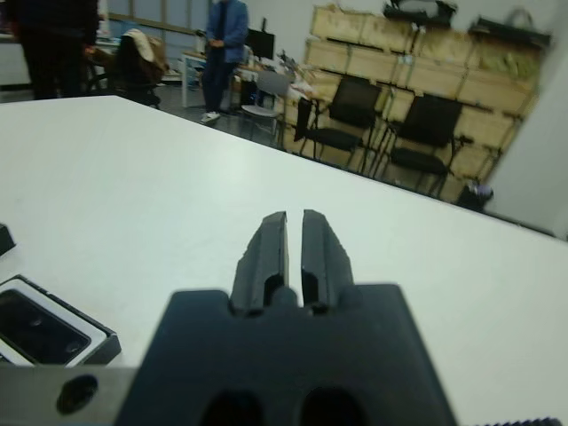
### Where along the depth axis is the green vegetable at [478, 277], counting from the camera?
I don't see any green vegetable in this image.

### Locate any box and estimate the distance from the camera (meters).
[83, 335], 0.18 m

